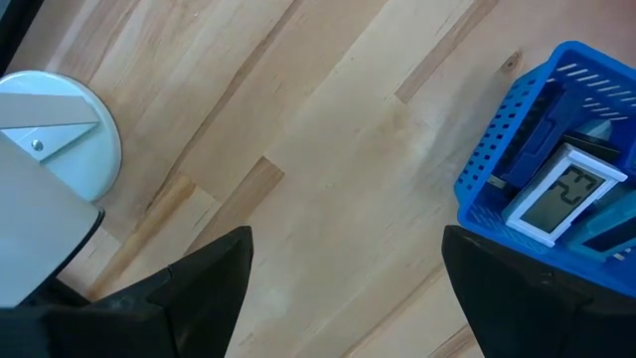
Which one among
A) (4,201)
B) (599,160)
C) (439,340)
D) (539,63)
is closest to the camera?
(4,201)

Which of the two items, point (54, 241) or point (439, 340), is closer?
point (54, 241)

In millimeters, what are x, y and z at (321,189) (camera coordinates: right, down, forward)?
(1, 5, 250)

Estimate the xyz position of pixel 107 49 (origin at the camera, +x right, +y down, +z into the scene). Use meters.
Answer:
(-0.155, -0.097, 0.231)

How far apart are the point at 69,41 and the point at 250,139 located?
0.486 feet

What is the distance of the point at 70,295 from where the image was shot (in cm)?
27.9

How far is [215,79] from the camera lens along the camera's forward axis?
233mm

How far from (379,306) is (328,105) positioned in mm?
171

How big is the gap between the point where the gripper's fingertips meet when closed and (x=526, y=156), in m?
0.138

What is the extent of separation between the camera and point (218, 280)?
77 mm

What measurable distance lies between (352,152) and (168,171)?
14.4 centimetres

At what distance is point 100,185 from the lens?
0.244 meters

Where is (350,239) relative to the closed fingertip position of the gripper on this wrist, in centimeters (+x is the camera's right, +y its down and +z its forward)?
(1.4, 2.6, 14.9)

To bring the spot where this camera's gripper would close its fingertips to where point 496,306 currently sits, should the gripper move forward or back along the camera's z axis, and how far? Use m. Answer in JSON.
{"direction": "back", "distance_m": 0.030}

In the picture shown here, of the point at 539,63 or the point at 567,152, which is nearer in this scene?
the point at 567,152

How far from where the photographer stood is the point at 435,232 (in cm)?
25.4

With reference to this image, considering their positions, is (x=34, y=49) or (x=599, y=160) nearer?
(x=599, y=160)

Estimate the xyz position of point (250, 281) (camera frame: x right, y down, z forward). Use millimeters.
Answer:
(-59, 84, 272)

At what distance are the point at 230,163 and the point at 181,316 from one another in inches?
7.70

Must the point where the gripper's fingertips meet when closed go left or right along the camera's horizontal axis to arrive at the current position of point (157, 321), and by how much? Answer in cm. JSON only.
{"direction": "left", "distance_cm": 3.8}

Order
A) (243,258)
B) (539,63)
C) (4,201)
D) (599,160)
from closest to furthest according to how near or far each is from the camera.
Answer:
(243,258) < (4,201) < (599,160) < (539,63)

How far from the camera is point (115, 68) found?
234 mm

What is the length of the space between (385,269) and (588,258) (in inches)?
5.73

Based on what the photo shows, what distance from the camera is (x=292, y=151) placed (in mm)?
244

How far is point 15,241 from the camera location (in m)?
0.147

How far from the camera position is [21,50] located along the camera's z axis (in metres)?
0.234

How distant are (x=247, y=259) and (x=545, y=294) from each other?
0.076 meters
